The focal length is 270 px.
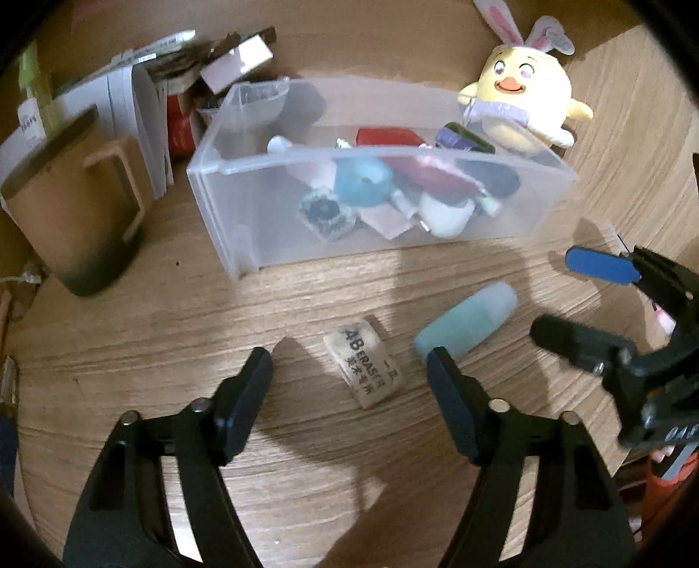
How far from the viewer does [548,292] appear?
0.166m

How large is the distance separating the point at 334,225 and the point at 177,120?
21.0 centimetres

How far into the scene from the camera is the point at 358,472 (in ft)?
0.323

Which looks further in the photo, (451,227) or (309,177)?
(451,227)

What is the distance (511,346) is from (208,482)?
16.4cm

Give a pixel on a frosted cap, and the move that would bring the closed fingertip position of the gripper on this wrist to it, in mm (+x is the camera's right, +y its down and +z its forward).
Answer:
[465,323], offset (63, -13, 2)

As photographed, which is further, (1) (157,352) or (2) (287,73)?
(2) (287,73)

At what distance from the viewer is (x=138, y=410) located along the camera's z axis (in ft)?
0.326

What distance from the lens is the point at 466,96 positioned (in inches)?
8.91

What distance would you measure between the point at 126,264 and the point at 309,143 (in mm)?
202

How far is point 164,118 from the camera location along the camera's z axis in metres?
0.170

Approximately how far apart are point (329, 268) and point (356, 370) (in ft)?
0.226

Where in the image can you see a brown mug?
(74, 210)

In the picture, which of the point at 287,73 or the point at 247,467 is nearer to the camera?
the point at 247,467

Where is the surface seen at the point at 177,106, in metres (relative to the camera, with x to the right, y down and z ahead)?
(-0.163, -0.167, 0.175)

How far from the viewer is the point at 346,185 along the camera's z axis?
4.73 inches

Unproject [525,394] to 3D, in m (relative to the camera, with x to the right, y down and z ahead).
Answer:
(0.103, 0.065, 0.121)

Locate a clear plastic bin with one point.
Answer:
[227, 206]

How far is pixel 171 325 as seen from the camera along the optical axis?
0.131 metres

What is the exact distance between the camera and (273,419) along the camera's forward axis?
0.362ft
